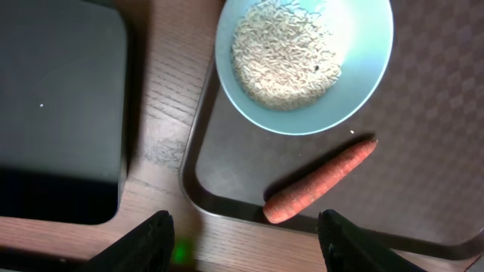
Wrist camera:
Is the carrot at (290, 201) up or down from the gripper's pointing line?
down

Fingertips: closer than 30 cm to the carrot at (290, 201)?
yes

